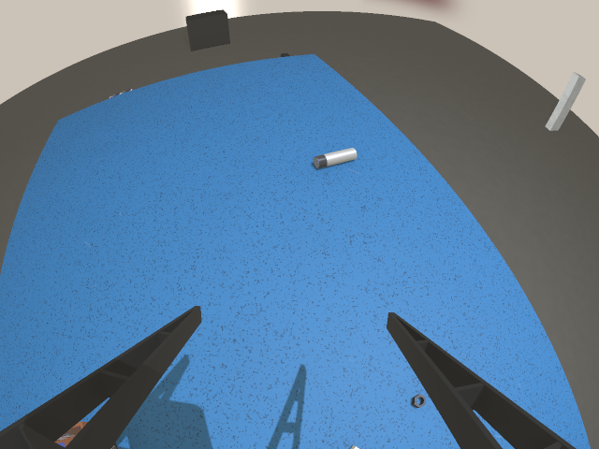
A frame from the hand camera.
<question>Say the depth of the battery near [334, 157]. Give it in cm.</question>
<answer>31.2 cm.</answer>
<question>Along the viewing direction, how far away is the nut near [422, 400] (cm)?</question>
<answer>17.2 cm.</answer>
<question>Would you say the spot at pixel [560, 151] is behind the spot at pixel [162, 296], depth-wise, from the camera's view? Yes or no?</question>
<answer>Yes.</answer>
<question>Checking: how far is the spot at pixel [420, 447] from my camera right now (cm)?</question>
<answer>15.1 cm.</answer>
<question>How far is the spot at pixel [20, 392] from me, looking through this camera (cm)?</question>
<answer>14.1 cm.</answer>
<question>The spot at pixel [545, 179] vs the spot at pixel [468, 112]: is the first one nearer the camera? Yes or no?</question>
<answer>Yes.</answer>
<question>Distance from the spot at pixel [162, 296] to the nut near [422, 400] (cm)?</question>
<answer>22.8 cm.</answer>
